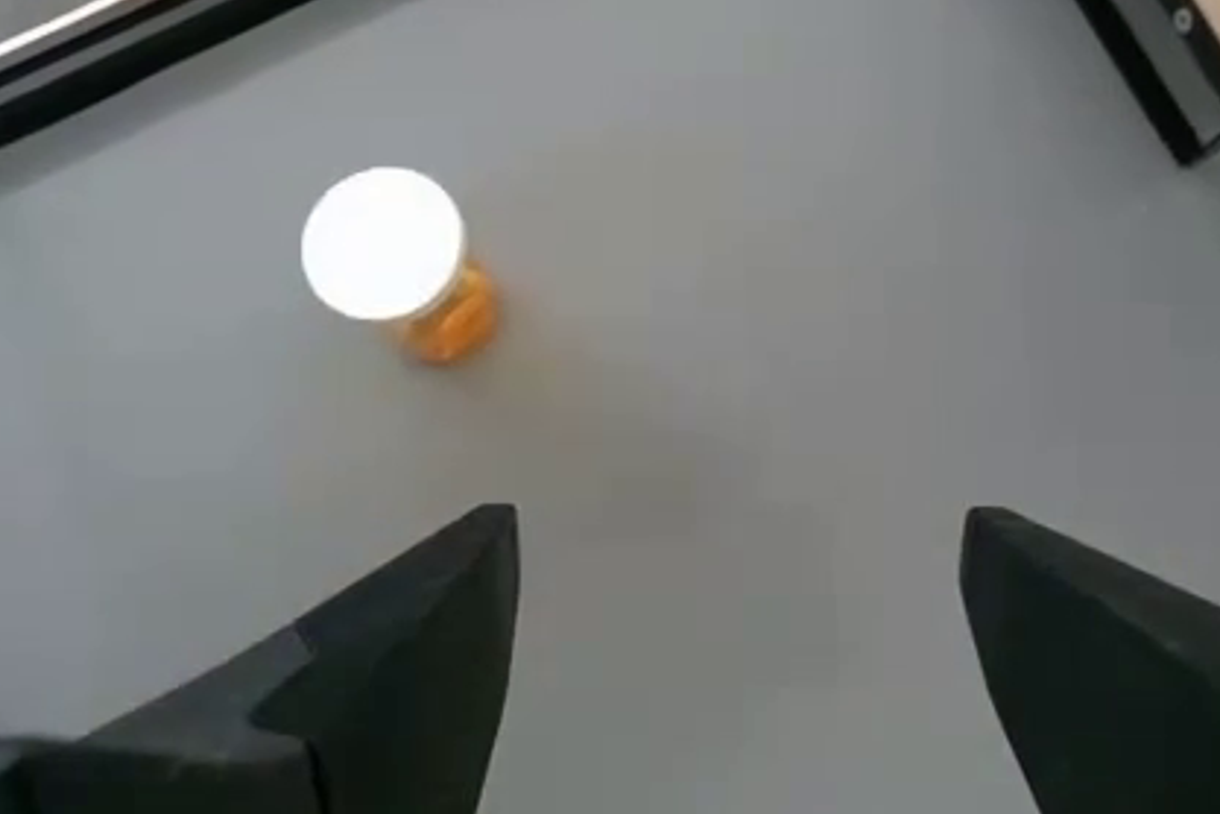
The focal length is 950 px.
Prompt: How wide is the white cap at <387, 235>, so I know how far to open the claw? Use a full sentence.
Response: From the image, the width of the white cap at <387, 235> is estimated at 4.5 cm.

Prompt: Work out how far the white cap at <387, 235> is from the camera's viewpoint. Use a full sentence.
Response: In camera coordinates, the white cap at <387, 235> has a depth of 26.1 cm.

